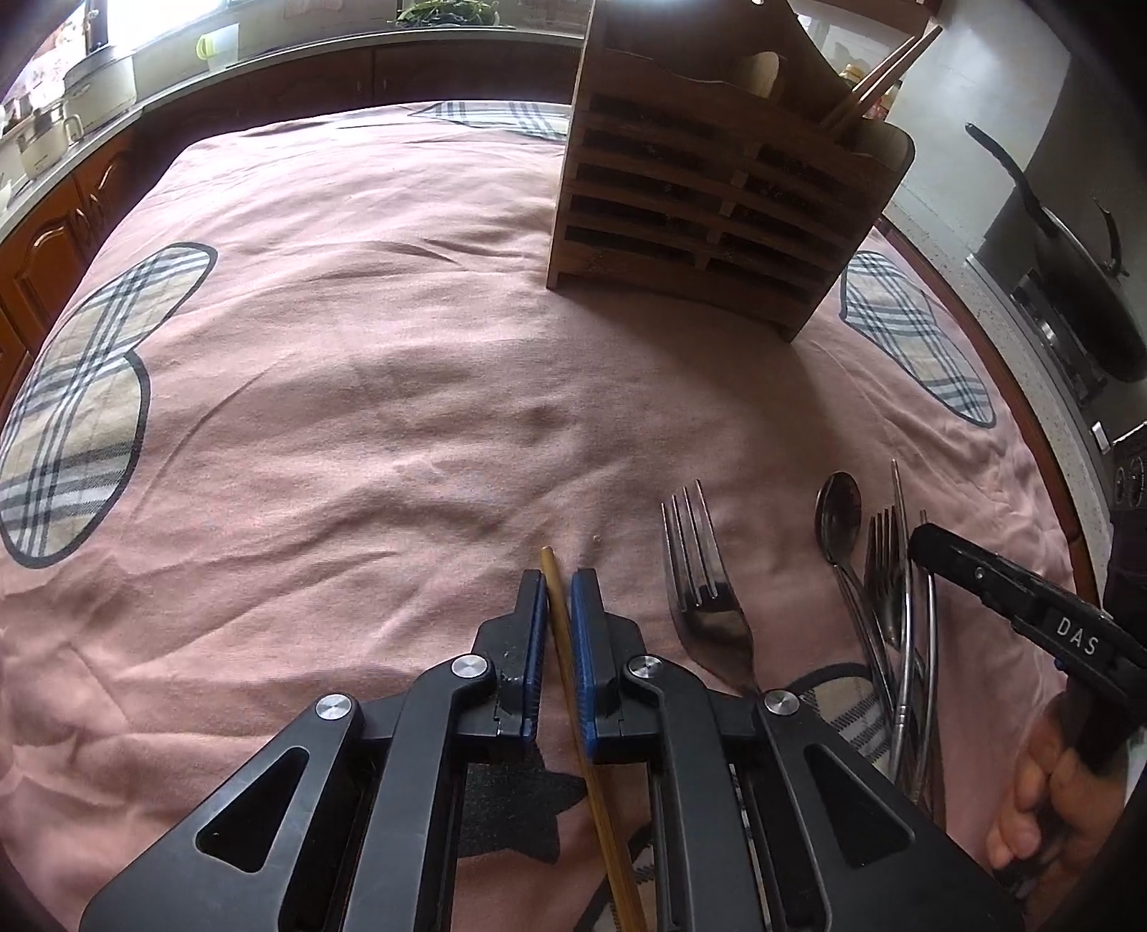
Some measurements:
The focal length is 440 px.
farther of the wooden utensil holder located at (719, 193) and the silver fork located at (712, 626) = wooden utensil holder
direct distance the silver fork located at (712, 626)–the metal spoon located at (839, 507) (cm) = 7.1
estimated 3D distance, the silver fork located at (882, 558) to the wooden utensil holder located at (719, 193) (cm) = 16.5
